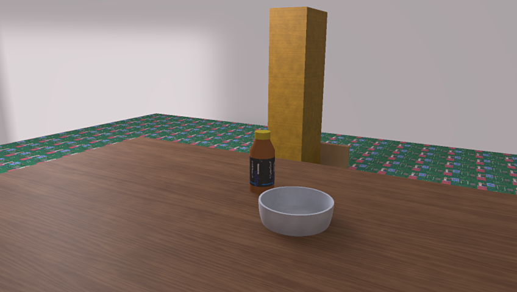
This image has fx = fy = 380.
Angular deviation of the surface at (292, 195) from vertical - 6°
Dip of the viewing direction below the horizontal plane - 14°
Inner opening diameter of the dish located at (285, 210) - 11.5 cm
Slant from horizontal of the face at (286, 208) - 1°
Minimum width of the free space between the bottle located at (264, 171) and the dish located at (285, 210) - 6.2 cm
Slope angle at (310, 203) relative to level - 78°
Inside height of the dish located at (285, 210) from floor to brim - 3.4 cm
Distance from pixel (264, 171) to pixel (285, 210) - 10.0 cm
